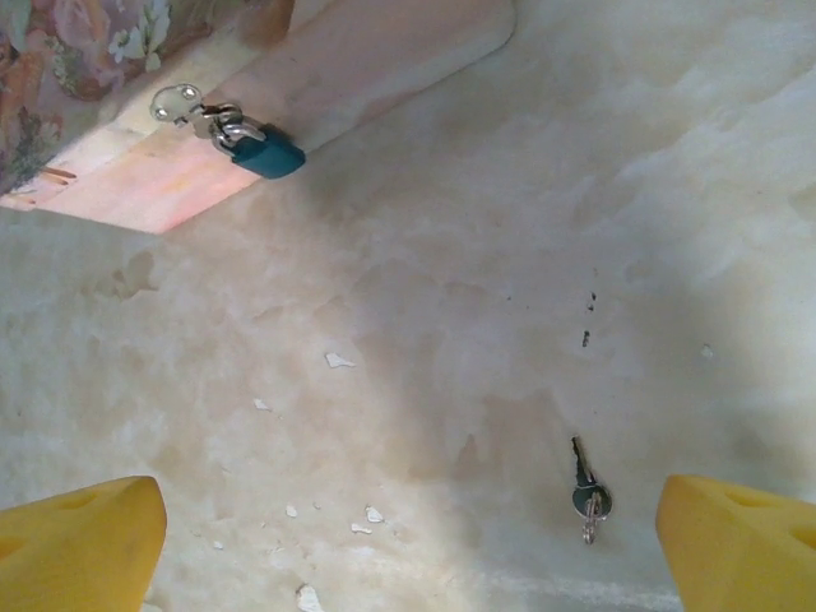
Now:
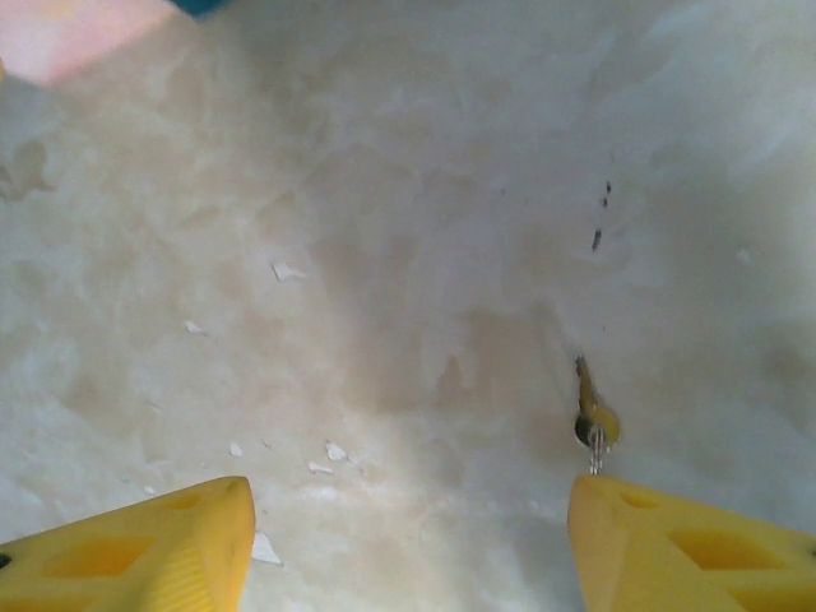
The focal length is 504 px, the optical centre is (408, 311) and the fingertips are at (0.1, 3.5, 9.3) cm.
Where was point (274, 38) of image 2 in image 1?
[330, 177]
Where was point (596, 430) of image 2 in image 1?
[590, 501]
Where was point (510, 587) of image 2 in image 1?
out of view
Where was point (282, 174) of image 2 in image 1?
[334, 281]
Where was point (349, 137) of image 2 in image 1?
[388, 253]
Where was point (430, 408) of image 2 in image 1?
[452, 478]
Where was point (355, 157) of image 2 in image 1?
[392, 269]
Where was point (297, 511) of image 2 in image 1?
[341, 568]
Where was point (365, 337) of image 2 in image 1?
[399, 416]
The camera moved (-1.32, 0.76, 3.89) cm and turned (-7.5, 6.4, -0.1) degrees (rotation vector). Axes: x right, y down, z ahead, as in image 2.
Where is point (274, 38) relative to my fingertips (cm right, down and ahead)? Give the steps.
In image 1: (330, 177)
Lens distortion: small
Corrected for the turn = (330, 177) rotated by (7.5, -6.4, 0.1) degrees = (266, 99)
Parallax in y = 99 - 38 = 61 px
Pixels from centre = 99 - 311 = -212 px
Depth = (focal length * move down - pixels from centre * move ahead) / parallax = (504 * 0.76 - (-212) * 3.89) / 61 = (383.04 - (-824.68)) / 61 = 1207.72 / 61 = 19.8 cm
Right of the camera = (x - centre x) * depth / focal length = (274 - 408) * 19.8 / 504 = -5.3 cm
Down from the camera = (y - centre y) * depth / focal length = (38 - 311) * 19.8 / 504 = -10.7 cm
From the fingertips = (right, down, depth) - fingertips = (-5.3, -10.7, 19.8) - (0.1, 3.5, 9.3) = (-5.4, -14.2, 10.5) cm
Between the fingers? no
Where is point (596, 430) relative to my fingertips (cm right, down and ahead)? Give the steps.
In image 1: (590, 501)
Lens distortion: small
Corrected for the turn = (590, 501) rotated by (7.5, -6.4, 0.1) degrees = (523, 424)
Parallax in x = 523 - 596 = -73 px
Pixels from centre = 523 - 408 = 115 px
Depth = (focal length * move right - pixels from centre * move ahead) / parallax = (504 * (-1.32) - 115 * 3.89) / (-73) = (-665.28 - 447.35) / (-73) = -1112.63 / (-73) = 15.2 cm
Right of the camera = (x - centre x) * depth / focal length = (596 - 408) * 15.2 / 504 = 5.7 cm
Down from the camera = (y - centre y) * depth / focal length = (430 - 311) * 15.2 / 504 = 3.6 cm
From the fingertips = (right, down, depth) - fingertips = (5.7, 3.6, 15.2) - (0.1, 3.5, 9.3) = (5.6, 0.1, 5.9) cm
Between the fingers? no
